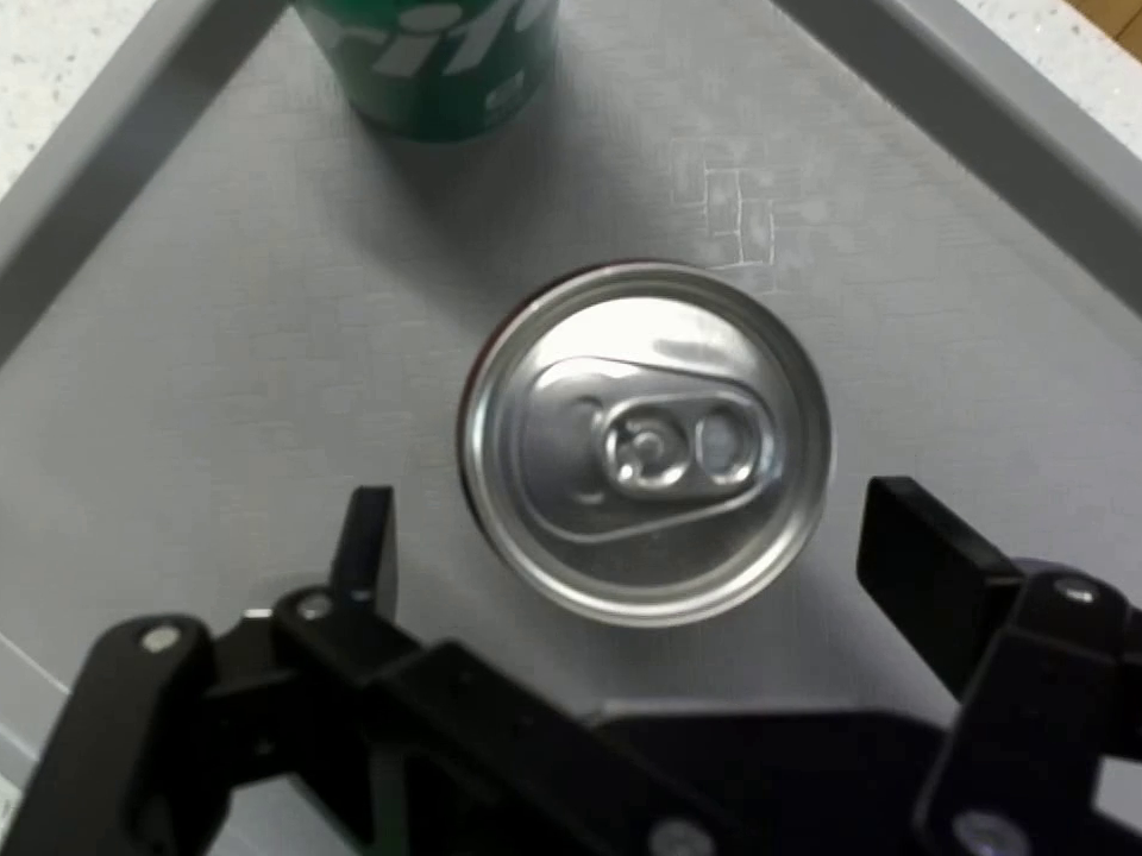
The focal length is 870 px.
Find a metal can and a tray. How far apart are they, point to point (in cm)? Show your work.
Metal can: pixel (645, 426), depth ≈ 15.4 cm
Tray: pixel (175, 364), depth ≈ 23.5 cm
Offset in the image plane ≈ 11.1 cm
Depth offset = 23.5 - 15.4 = 8.1 cm
Distance = sqrt(offset in the image plane^2 + depth offset^2) = sqrt(11.1^2 + 8.1^2) = 13.7 cm
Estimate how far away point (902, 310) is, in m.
0.229
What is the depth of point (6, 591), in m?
0.243
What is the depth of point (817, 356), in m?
0.230
